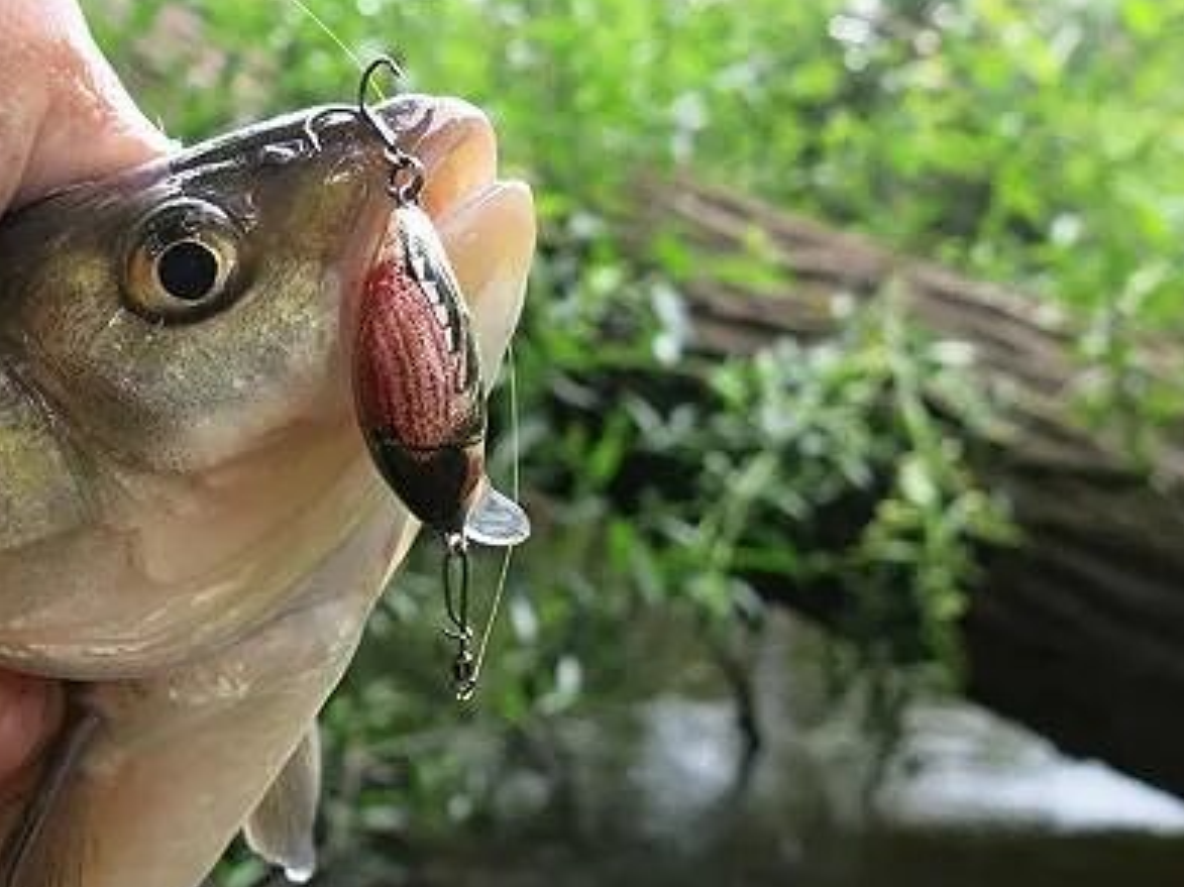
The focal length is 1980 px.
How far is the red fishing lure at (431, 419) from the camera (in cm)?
18.6
